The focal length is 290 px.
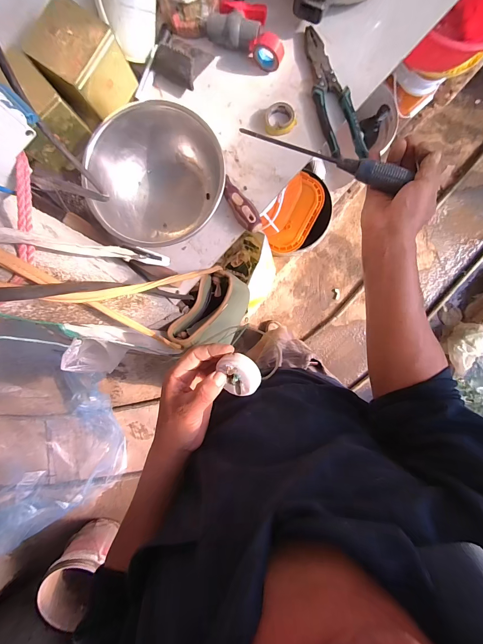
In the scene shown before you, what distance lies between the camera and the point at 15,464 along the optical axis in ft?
4.505

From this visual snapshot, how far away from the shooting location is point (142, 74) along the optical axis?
467mm

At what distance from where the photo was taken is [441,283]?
146.9 centimetres

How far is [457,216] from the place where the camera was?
1.462 meters

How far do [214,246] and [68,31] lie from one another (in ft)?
1.015

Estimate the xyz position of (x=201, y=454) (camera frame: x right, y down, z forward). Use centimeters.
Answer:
(-4.9, 16.3, 35.4)

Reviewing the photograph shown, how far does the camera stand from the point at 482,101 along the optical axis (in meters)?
1.434

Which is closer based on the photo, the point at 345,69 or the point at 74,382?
the point at 345,69

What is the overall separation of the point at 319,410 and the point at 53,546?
6.359 ft

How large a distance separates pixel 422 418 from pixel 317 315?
1.157m

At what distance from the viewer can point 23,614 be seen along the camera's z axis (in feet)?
4.367

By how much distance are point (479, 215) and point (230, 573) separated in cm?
189.7

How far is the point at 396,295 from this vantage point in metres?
0.363

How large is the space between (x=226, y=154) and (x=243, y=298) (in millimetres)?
280

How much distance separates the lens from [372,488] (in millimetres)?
241

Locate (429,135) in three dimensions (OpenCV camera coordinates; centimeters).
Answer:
(93.5, -92.9, 144.1)

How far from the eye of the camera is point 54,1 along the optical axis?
1.158ft

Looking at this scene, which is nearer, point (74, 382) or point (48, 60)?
point (48, 60)

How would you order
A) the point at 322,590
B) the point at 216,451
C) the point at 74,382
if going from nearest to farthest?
the point at 322,590 → the point at 216,451 → the point at 74,382

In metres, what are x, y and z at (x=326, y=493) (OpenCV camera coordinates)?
(0.071, 0.143, 0.241)

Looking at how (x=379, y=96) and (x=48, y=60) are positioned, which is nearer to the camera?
(x=48, y=60)

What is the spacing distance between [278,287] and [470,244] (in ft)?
3.273

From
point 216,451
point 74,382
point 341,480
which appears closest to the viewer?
point 341,480
